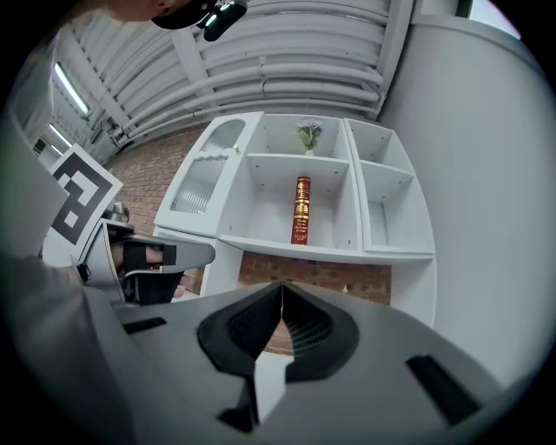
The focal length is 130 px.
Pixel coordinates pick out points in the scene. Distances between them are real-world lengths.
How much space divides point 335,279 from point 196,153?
0.855 metres

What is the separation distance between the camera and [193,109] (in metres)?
1.111

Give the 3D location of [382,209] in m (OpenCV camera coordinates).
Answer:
(0.534, -0.051, 0.585)

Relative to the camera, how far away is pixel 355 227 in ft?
1.124

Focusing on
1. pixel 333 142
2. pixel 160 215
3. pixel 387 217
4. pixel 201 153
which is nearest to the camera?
pixel 160 215

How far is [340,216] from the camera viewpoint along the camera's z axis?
19.29 inches

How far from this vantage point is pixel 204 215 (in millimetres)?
364

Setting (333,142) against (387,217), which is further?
(333,142)

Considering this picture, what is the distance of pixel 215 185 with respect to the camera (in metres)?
0.406

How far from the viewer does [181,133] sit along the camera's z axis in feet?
4.096

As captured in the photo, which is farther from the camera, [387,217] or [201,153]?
[387,217]

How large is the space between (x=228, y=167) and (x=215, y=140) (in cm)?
23.8

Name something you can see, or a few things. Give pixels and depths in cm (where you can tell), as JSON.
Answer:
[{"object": "ribbed ceiling", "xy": [287, 62]}, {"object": "small plant", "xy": [307, 132], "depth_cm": 53.3}]

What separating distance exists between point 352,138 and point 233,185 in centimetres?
50.5

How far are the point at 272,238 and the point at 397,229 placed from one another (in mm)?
569

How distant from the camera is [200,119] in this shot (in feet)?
4.170

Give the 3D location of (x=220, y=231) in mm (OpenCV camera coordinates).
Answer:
(-176, 38, 360)

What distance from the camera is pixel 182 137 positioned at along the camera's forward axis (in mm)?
1190
